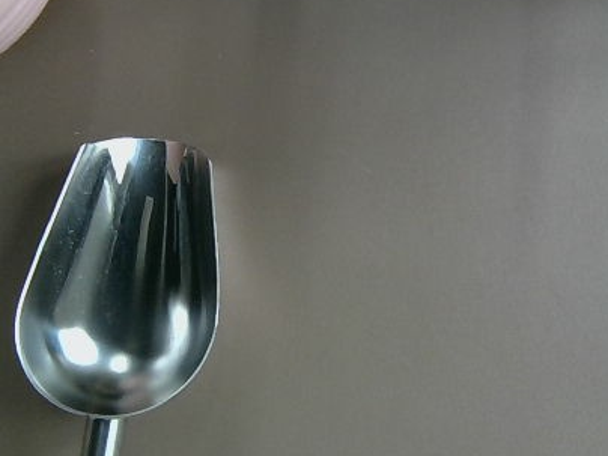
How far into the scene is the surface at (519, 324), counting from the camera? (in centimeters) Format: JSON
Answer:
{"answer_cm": 37.2}
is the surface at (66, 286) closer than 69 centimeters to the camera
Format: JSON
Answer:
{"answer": true}
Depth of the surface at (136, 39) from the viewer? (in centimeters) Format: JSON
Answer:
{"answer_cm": 39.4}
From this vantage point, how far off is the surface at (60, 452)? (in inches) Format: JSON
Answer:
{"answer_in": 14.9}
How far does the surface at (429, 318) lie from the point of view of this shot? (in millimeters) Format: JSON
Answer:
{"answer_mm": 374}
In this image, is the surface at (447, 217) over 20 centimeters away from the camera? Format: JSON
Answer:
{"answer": true}
